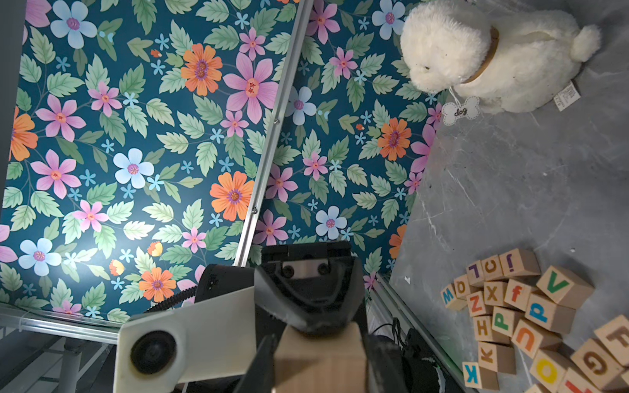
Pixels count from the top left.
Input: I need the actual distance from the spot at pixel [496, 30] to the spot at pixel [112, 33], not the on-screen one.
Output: 28.4 inches
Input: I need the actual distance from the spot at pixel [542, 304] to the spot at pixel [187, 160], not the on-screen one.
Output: 27.0 inches
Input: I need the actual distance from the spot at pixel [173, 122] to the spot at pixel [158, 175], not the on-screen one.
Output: 5.0 inches
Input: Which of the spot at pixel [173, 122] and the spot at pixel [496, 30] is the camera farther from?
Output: the spot at pixel [173, 122]
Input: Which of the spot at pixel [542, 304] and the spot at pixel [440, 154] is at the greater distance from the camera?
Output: the spot at pixel [440, 154]
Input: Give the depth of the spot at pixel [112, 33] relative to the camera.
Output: 22.3 inches
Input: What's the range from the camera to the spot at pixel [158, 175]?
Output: 24.7 inches
